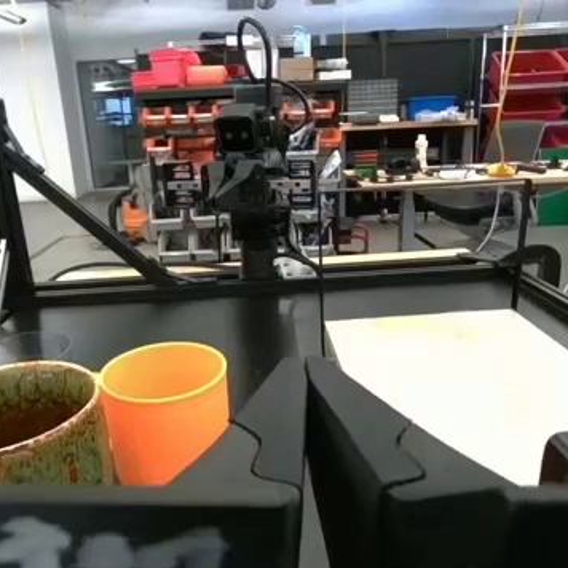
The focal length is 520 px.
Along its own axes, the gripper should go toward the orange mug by 7.6 cm left and 14.3 cm down.
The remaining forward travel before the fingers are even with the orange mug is 24.3 cm.
